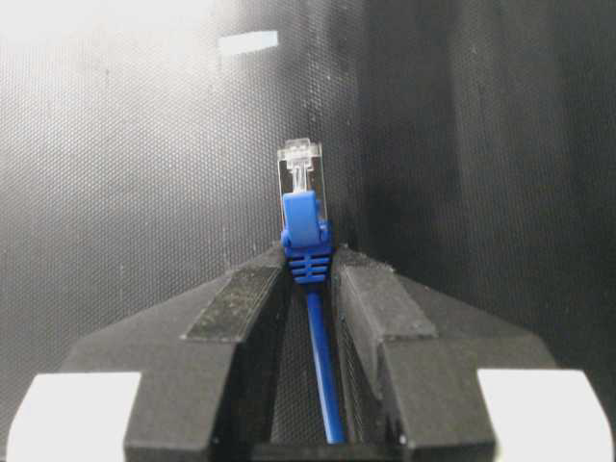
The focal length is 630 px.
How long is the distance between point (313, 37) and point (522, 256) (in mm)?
87

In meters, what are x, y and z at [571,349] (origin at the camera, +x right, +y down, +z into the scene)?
(0.068, 0.028, 0.160)

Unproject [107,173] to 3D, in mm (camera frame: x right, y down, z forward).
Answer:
(-58, -20, 186)

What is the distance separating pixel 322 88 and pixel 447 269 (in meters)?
0.063

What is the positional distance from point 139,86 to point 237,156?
0.039 metres

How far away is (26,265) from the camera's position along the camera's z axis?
18.4cm

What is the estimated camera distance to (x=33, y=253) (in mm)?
185

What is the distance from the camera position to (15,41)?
19.9 centimetres

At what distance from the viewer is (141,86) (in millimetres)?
190

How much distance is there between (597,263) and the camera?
16.3 cm

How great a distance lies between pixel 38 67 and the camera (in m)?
0.196

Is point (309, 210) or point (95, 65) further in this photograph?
point (95, 65)

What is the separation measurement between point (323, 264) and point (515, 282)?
0.167 feet

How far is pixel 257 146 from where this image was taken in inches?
7.13

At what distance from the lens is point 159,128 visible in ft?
0.611
